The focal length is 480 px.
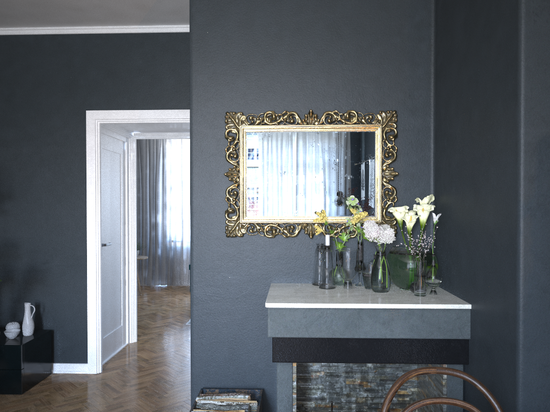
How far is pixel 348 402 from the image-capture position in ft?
9.50

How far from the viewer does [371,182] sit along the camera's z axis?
114 inches

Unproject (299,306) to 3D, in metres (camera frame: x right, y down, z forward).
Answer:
(0.12, 0.45, 2.33)

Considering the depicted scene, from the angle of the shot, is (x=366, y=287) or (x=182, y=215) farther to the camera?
(x=182, y=215)

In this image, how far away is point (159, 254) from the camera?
8763mm

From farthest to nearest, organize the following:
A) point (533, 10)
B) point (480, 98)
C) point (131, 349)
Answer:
point (131, 349)
point (480, 98)
point (533, 10)

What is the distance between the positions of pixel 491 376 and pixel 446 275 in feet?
2.31

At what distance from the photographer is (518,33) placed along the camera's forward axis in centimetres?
181

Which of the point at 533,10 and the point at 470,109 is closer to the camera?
the point at 533,10

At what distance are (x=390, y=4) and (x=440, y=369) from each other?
7.35 feet

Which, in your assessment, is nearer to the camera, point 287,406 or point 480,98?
point 480,98

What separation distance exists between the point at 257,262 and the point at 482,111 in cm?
152

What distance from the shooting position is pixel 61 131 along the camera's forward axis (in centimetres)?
414

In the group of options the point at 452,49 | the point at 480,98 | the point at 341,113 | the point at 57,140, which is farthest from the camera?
the point at 57,140

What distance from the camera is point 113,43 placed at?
162 inches

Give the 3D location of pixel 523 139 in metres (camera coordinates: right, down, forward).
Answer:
(0.94, -0.28, 1.80)

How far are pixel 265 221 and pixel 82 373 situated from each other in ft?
7.93

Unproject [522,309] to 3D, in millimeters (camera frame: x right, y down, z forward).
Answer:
(942, 366, 1811)

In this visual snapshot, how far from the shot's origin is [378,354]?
2.35 meters

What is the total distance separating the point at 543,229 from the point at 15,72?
4.24 metres

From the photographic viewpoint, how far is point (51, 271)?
164 inches

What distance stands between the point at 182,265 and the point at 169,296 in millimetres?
1116

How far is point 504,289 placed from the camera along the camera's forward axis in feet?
6.37
